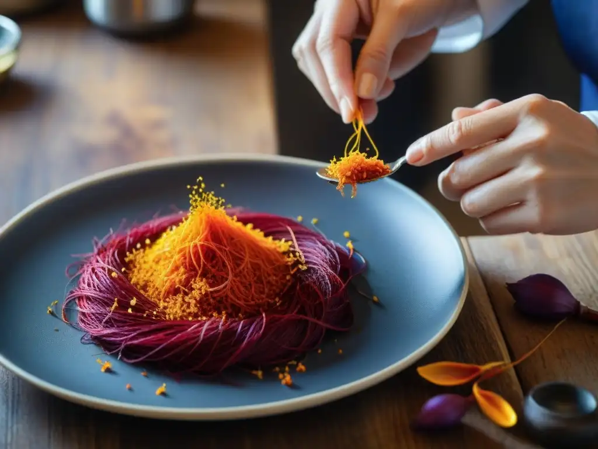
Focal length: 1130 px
**How long is the shredded red vegetable from one end to the other?**
17.9 cm

